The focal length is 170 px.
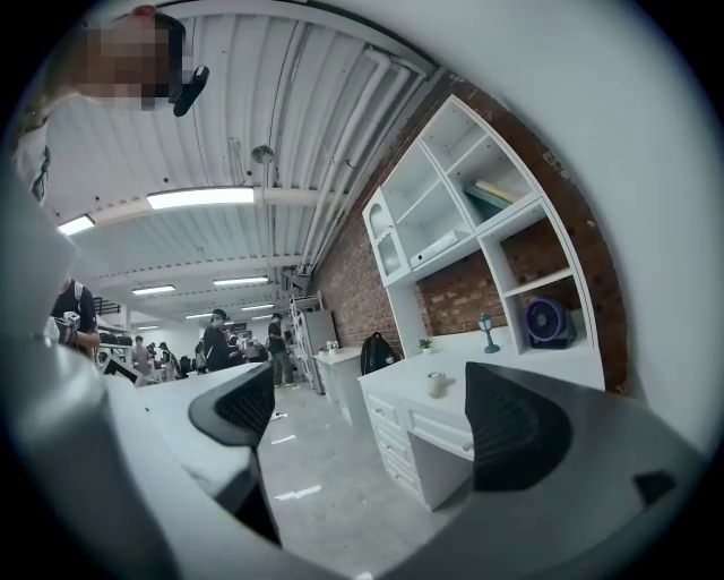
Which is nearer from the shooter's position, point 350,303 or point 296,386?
point 350,303

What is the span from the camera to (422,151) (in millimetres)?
833

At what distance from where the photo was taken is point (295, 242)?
3.390 m

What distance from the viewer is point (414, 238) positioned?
1.059 m

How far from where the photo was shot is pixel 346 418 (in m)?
1.702

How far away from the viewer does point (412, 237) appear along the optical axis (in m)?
1.051

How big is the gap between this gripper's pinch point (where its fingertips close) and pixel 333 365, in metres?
1.826

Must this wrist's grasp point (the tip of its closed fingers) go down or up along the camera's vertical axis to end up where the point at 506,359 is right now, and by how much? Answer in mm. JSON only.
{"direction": "down", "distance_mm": 249}

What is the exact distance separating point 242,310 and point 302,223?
11.415 feet

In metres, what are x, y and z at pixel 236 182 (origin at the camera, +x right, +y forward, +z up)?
(-1.587, 1.691, 1.276)

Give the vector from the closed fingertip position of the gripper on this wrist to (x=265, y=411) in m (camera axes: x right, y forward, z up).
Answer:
(-0.041, -0.040, -0.010)

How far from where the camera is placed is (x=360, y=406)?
1.638 m

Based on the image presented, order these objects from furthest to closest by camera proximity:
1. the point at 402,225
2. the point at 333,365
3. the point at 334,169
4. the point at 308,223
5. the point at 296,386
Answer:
the point at 296,386
the point at 308,223
the point at 333,365
the point at 334,169
the point at 402,225

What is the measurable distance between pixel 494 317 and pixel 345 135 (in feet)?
5.765

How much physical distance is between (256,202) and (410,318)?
2.171 meters

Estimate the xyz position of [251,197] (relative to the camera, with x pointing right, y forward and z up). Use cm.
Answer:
(-121.3, 156.6, 94.3)

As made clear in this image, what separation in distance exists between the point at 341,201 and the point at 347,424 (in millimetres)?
2714

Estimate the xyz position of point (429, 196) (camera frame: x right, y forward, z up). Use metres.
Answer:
(0.351, 0.816, 0.462)

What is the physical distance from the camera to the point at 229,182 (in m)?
1.646

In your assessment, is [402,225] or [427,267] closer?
[427,267]

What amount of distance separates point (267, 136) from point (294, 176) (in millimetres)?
645

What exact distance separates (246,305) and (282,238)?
266.8 cm

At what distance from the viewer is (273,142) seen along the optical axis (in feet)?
4.498

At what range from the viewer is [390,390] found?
652 mm

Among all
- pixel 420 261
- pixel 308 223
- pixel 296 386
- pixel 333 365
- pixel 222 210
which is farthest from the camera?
pixel 296 386

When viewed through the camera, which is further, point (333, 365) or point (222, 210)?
point (222, 210)

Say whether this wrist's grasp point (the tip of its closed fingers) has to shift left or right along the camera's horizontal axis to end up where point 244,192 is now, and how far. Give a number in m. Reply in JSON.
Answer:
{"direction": "left", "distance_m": 1.238}
